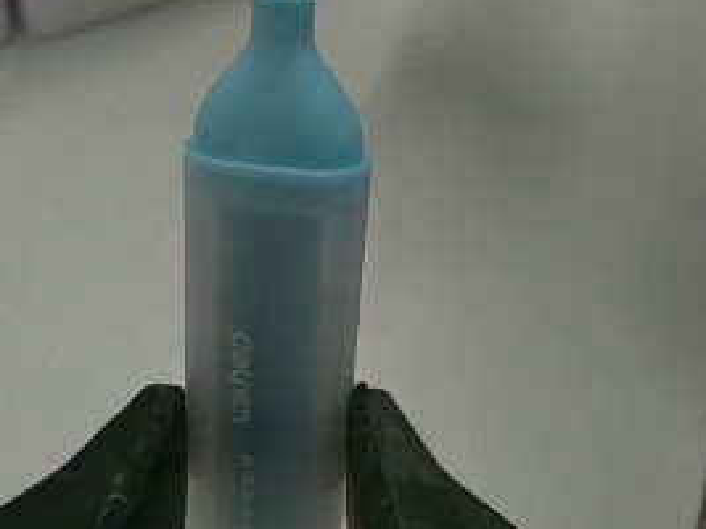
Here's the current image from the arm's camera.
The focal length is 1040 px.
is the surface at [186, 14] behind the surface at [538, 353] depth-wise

yes

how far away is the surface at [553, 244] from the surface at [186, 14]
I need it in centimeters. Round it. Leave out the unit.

21

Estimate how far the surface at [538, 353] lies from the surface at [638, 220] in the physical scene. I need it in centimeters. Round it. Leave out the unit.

9

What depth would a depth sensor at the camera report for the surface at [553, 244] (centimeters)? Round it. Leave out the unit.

48

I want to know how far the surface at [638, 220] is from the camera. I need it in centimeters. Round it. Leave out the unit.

49

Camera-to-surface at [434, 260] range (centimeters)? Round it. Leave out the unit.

47

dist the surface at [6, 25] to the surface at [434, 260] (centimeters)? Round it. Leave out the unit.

23

